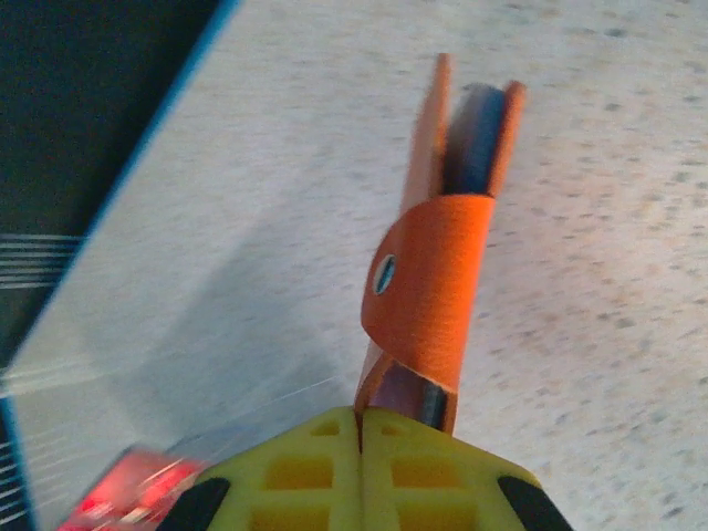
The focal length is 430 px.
From where this photo was taken, how far away is point (649, 167) in cm? Roughly is fine. Digits only.
Answer:
15
What's the distance to point (520, 414) from the camera position in cm? Roughly is fine. Digits only.
Answer:
19
how far is it point (670, 306) to point (80, 431)
(in cm) Roughly is fine. Digits only.
Answer:
59
Estimate how far from the lens point (80, 431) is. (in cm) Roughly is fine. Digits only.
Answer:
51
What is the true 3D distance from point (520, 414) to point (649, 167) in cm? Roughly is fine. Digits only.
Answer:
11
please estimate depth for point (35, 285)
(in cm) Roughly is fine. Digits only.
Answer:
53
By how much does the camera's distance to point (175, 276) exceed its distance to point (449, 252) in cm? Roughly is fine. Digits only.
Answer:
27
